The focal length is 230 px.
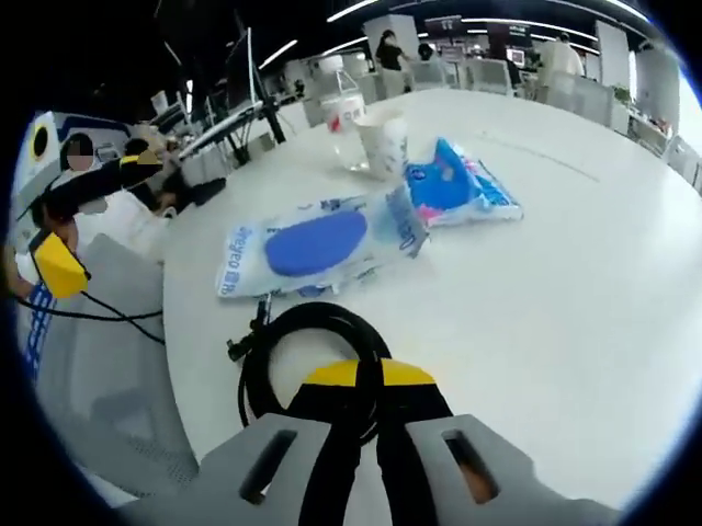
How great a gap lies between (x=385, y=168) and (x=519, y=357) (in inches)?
9.92

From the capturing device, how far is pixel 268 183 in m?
0.40

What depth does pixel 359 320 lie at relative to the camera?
14.8 centimetres

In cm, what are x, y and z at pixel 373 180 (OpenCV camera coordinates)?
(1.2, -10.2, 30.3)

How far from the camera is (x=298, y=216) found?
0.862 ft

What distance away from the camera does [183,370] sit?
15.9 cm

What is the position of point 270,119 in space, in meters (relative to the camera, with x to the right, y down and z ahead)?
(-0.318, -0.460, 0.642)

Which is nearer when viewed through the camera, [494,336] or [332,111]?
[494,336]

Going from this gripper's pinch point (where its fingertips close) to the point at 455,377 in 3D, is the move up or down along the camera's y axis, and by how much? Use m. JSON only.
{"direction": "down", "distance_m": 0.020}

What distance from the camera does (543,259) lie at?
158mm

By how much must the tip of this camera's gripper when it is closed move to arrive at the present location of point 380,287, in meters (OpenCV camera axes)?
(0.001, -0.030, 0.055)

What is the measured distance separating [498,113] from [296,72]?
5.04m

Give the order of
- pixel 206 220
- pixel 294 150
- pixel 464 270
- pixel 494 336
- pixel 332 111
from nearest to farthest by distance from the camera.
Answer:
pixel 494 336, pixel 464 270, pixel 332 111, pixel 206 220, pixel 294 150

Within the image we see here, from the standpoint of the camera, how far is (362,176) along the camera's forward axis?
1.039ft

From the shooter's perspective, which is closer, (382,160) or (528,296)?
(528,296)

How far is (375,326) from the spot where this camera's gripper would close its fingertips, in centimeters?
3.3

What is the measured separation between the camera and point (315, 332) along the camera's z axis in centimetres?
16.6

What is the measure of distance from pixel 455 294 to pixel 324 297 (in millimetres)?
105

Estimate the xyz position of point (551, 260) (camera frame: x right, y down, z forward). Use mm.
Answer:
(162, 4, 154)

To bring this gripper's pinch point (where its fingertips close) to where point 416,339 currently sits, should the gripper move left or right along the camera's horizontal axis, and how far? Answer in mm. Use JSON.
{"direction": "right", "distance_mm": 23}

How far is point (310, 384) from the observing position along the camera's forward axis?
3.11 inches

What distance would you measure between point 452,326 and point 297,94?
5.39 meters

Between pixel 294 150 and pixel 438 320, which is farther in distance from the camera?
pixel 294 150

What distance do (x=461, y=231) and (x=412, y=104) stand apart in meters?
0.63

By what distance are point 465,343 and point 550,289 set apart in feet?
0.28

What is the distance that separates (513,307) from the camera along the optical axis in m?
0.14

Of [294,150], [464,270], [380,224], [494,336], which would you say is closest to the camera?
[494,336]
